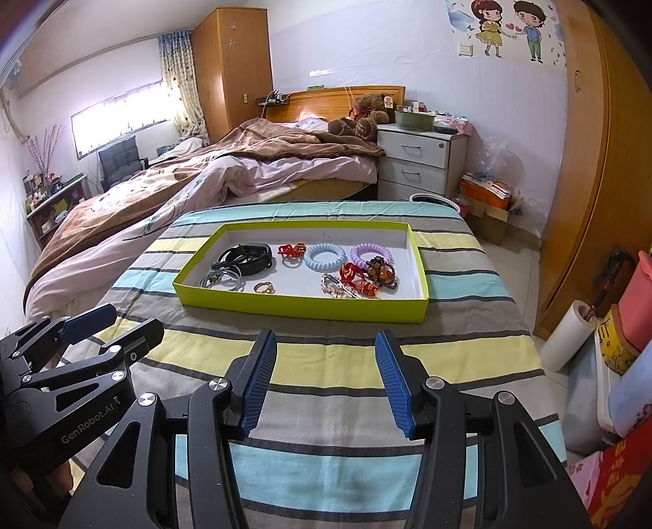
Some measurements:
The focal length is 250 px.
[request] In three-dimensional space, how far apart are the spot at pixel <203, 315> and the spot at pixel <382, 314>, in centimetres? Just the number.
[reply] 19.4
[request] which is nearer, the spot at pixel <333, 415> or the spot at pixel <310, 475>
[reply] spot at pixel <310, 475>
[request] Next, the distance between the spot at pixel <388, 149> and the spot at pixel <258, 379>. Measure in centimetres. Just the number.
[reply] 131.0
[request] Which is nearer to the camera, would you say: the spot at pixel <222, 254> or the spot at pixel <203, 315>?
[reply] spot at pixel <203, 315>
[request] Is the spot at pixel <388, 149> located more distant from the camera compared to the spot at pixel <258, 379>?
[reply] Yep.
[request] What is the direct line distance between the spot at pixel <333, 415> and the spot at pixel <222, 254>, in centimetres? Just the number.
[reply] 25.8
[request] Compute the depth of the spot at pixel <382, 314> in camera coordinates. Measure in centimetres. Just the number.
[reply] 23.0
